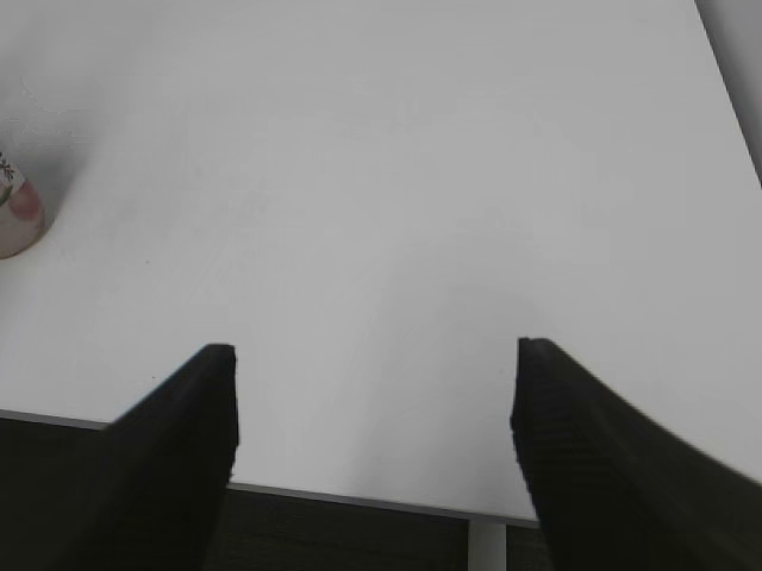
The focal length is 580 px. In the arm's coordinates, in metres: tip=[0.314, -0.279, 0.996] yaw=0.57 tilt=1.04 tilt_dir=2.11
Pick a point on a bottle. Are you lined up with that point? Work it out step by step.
Bottle: at (22, 213)
Where the gripper would land if lowered straight down: (348, 563)
Gap right in the image ≈ -0.220 m
Gap up in the image ≈ 0.206 m
Image right, in the arm's axes = (cos(yaw), sin(yaw)) = (cos(0.57), sin(0.57)) = (0.842, 0.540)
Image up, in the arm's axes = (-sin(yaw), cos(yaw)) = (-0.540, 0.842)
Move = gap right × image right + gap up × image up = -0.220 × (0.842, 0.540) + 0.206 × (-0.540, 0.842) = (-0.296, 0.055) m
New position = tip + move = (0.314, -0.279) + (-0.296, 0.055) = (0.018, -0.224) m
Length of the move = √((-0.296)² + 0.055²) = 0.301 m
Lined up (within 0.02 m)? 0.301 ≥ 0.02, so no
